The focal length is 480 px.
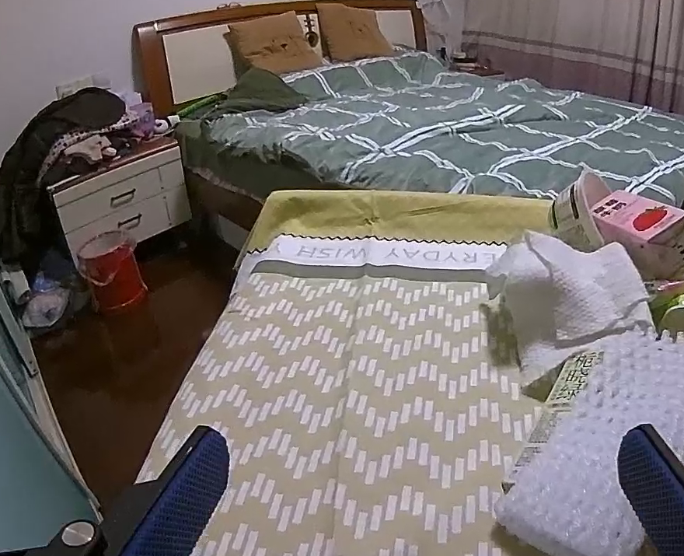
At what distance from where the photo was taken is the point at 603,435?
0.18 metres

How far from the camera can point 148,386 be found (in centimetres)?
139.4

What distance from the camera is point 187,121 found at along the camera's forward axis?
1972 mm

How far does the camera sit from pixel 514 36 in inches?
119.98

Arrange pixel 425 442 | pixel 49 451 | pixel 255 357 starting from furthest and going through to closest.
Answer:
1. pixel 49 451
2. pixel 255 357
3. pixel 425 442

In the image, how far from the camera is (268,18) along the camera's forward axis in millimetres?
2215

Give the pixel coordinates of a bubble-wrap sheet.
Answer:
[615, 442]

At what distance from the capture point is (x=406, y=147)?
1.29 m

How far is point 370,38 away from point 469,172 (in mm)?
1831

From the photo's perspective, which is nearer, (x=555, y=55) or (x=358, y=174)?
(x=358, y=174)

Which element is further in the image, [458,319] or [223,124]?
[223,124]

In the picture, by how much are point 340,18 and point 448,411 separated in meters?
2.68

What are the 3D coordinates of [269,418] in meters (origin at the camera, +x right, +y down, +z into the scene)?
(-0.048, 0.089, 0.296)

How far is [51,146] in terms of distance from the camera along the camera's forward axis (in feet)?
5.19

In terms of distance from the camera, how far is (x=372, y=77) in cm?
229.8

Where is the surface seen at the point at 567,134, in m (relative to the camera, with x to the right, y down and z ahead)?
(0.741, -0.495, 1.432)

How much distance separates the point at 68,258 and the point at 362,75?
161.7 centimetres

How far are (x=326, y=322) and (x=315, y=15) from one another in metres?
2.56
